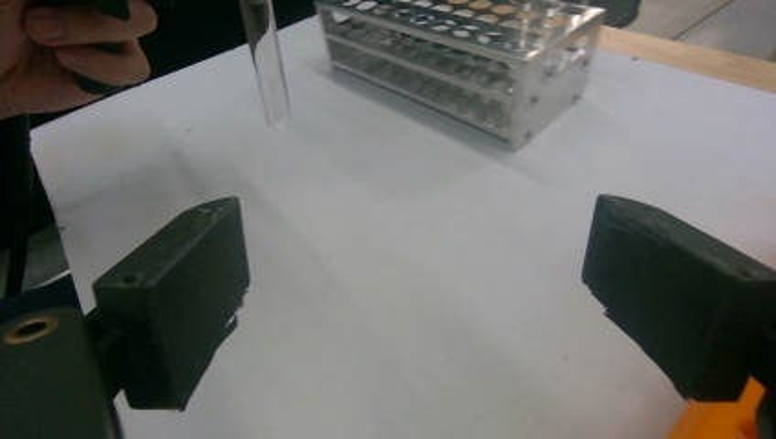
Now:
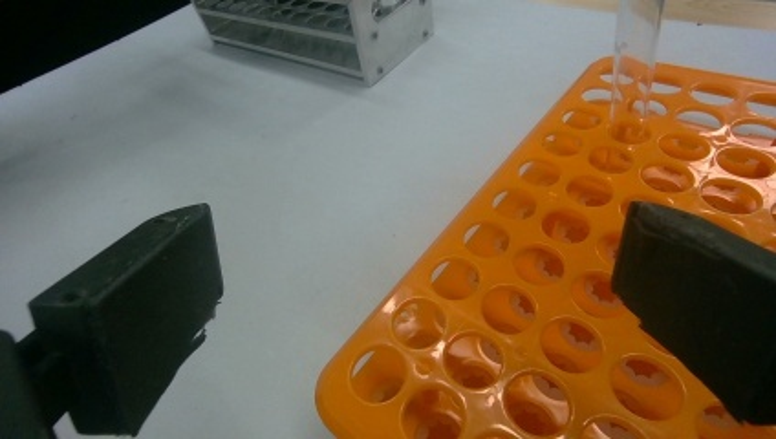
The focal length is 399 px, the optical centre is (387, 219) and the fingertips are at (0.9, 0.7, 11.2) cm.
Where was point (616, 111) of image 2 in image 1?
out of view
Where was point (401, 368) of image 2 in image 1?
out of view
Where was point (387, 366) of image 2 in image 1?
out of view
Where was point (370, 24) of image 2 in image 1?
[534, 88]
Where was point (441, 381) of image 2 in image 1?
out of view
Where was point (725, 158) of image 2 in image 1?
out of view
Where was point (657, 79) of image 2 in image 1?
out of view
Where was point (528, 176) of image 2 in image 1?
out of view
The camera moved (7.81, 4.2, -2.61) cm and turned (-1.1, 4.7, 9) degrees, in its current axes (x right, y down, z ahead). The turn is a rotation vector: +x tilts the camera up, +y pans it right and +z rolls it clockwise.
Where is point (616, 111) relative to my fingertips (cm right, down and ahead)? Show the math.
In image 1: out of view, so can't triangulate
Estimated depth: about 18.0 cm
Right of the camera = (x - centre x) * depth / focal length = (616 - 387) * 18.0 / 399 = 10.3 cm
Down from the camera = (y - centre y) * depth / focal length = (111 - 219) * 18.0 / 399 = -4.9 cm
From the fingertips = (right, down, depth) - fingertips = (10.3, -4.9, 18.0) - (0.9, 0.7, 11.2) = (9.4, -5.6, 6.8) cm
Between the fingers? no
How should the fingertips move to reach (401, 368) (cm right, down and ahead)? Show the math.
In image 1: out of view, so can't triangulate
Estimated depth: about 13.3 cm
Right of the camera = (x - centre x) * depth / focal length = (401 - 387) * 13.3 / 399 = 0.5 cm
Down from the camera = (y - centre y) * depth / focal length = (368 - 219) * 13.3 / 399 = 5.0 cm
From the fingertips = (right, down, depth) - fingertips = (0.5, 5.0, 13.3) - (0.9, 0.7, 11.2) = (-0.4, 4.3, 2.1) cm
Between the fingers? no
